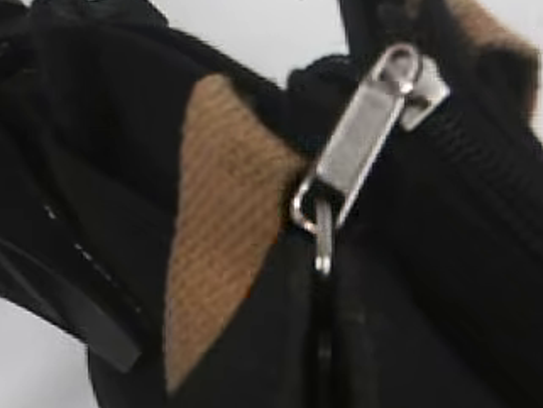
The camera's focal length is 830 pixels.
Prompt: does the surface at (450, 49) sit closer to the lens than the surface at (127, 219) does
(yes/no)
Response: yes

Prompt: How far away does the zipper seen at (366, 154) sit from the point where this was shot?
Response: approx. 13.2 cm

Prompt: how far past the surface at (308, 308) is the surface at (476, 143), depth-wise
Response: approx. 3.1 cm

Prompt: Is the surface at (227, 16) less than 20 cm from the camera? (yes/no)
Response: no

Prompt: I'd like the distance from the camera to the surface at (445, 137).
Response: approx. 13.1 cm

